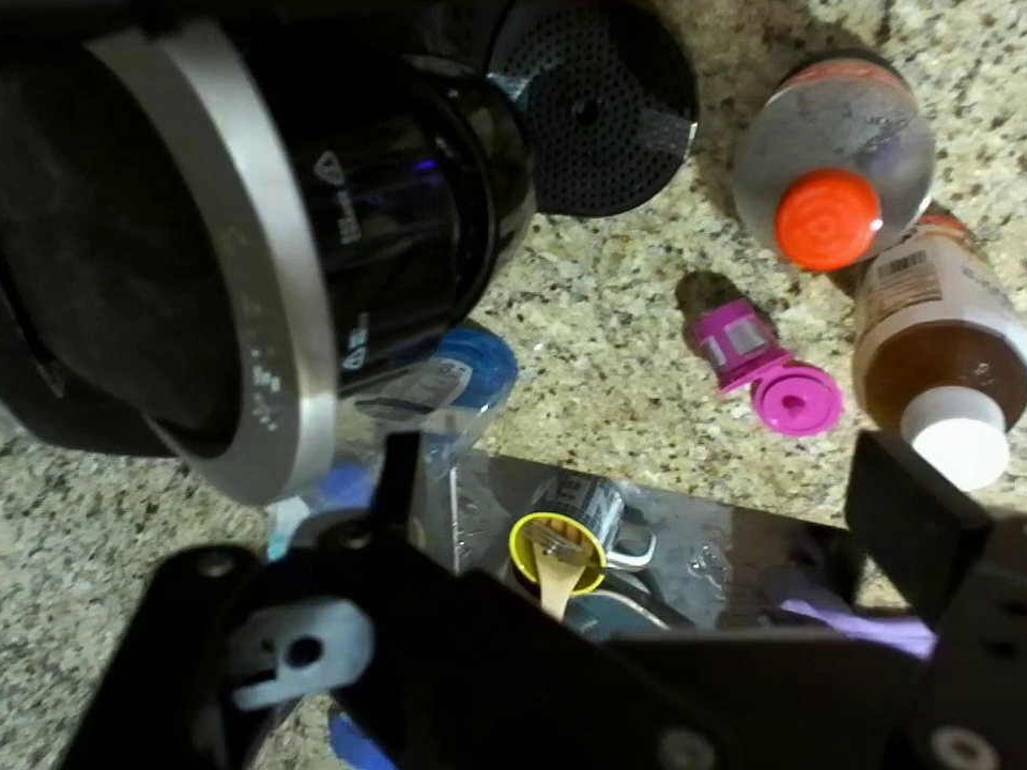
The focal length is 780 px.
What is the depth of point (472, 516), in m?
0.848
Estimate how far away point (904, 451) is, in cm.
14.5
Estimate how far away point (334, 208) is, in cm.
18.5
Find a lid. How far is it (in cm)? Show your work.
Position in the image: (829, 222)
Edges: (801, 265), (853, 173)
Span in the image = sqrt((853 - 801)**2 + (265 - 173)**2) = 106 px
True span ~ 3.1 cm
Depth = focal length * true span / span in the image = 780 * 3.1 / 106 = 22.8 cm
